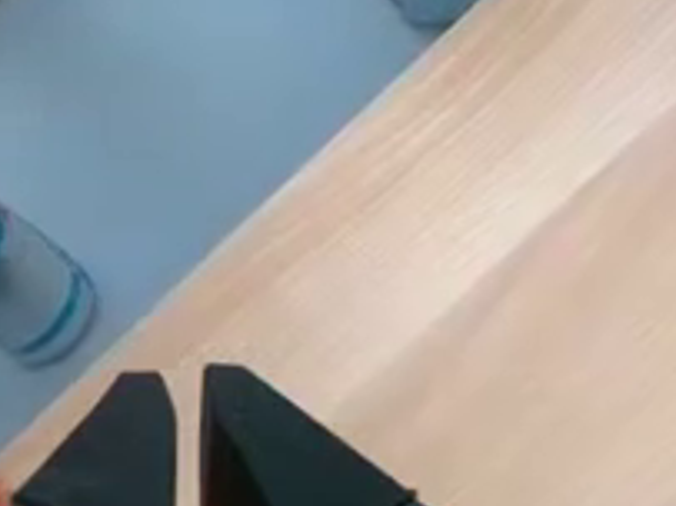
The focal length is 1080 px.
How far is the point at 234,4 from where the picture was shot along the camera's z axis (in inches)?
20.71

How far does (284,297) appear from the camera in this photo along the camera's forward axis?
0.374 metres

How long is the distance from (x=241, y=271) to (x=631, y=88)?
13.6cm

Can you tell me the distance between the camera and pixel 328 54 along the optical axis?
0.483 metres

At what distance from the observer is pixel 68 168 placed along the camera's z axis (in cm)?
52.5

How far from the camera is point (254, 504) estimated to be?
77mm

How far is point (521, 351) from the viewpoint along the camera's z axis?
329 mm

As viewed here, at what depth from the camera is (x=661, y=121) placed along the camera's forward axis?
346mm

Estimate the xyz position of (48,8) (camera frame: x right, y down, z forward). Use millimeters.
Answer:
(-168, -144, 606)

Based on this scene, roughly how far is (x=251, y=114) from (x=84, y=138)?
97 mm

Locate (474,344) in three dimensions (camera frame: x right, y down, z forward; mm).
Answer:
(37, 27, 335)

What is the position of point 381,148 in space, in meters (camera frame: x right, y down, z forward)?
(0.012, -0.037, 0.388)

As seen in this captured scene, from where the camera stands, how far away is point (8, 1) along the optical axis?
2.055 feet

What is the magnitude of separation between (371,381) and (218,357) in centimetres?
5.8

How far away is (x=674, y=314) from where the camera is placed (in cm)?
31.6
